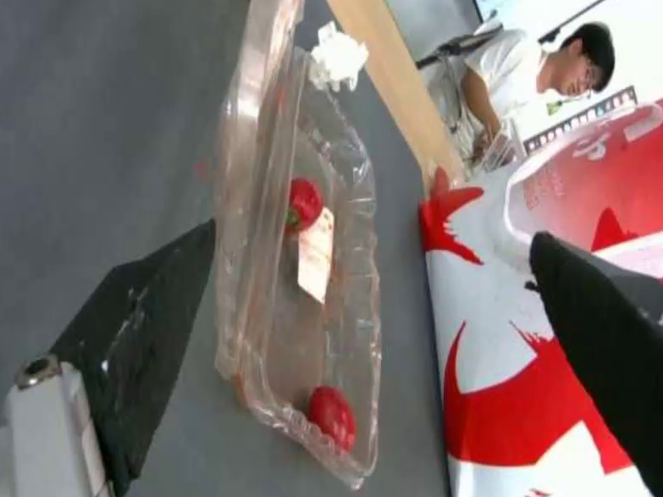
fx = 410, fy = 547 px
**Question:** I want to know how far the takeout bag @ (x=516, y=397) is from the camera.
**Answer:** 13.3 in or so.

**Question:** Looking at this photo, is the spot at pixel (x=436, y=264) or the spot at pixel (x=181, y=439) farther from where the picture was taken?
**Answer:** The spot at pixel (x=436, y=264) lies farther out.

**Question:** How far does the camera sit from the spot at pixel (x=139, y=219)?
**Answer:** Roughly 6.9 in.

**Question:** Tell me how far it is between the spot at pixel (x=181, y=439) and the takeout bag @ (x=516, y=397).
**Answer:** It comes to 10.9 in.

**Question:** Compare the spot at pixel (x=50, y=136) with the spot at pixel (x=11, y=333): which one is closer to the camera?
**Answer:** That's the spot at pixel (x=11, y=333).

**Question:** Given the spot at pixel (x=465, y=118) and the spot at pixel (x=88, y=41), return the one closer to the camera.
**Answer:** The spot at pixel (x=88, y=41) is closer to the camera.

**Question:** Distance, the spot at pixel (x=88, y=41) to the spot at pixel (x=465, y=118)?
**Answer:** About 78.8 in apart.

